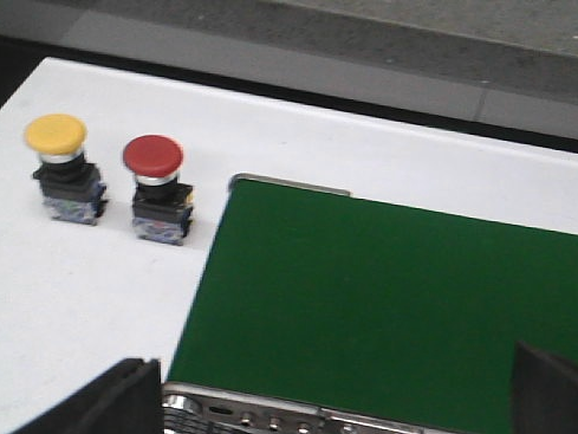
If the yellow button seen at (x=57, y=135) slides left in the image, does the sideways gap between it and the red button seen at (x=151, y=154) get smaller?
no

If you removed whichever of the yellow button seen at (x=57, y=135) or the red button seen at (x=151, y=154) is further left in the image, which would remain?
the red button

